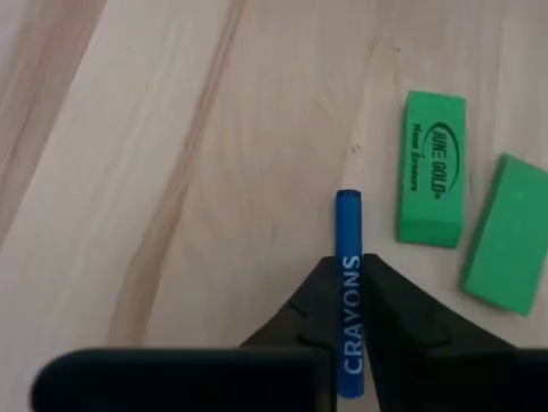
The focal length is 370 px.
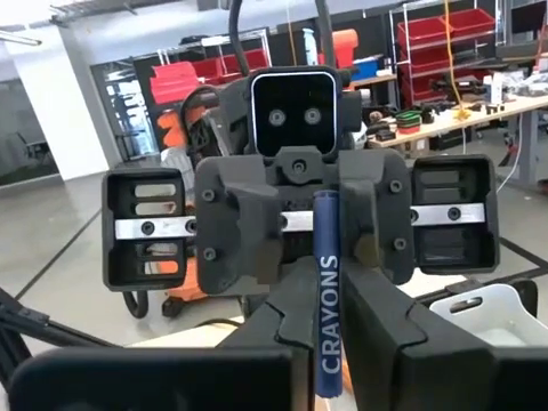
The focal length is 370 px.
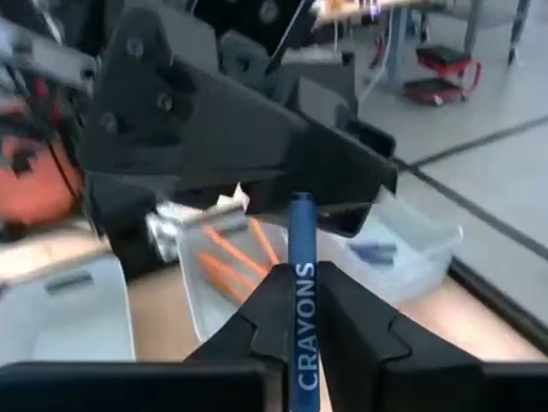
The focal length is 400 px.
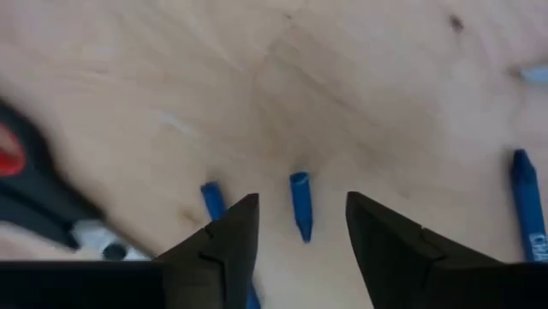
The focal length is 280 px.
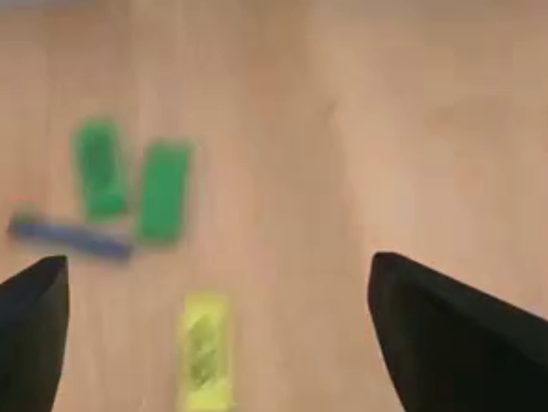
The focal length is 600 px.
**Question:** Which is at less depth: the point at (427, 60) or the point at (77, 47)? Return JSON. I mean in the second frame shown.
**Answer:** {"answer": "point at (427, 60)"}

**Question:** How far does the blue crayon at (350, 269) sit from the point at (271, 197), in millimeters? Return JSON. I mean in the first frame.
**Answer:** {"answer_mm": 27}

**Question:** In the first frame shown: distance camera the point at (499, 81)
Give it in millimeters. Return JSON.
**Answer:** {"answer_mm": 98}

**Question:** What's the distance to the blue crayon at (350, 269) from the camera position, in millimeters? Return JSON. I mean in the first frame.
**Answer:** {"answer_mm": 92}

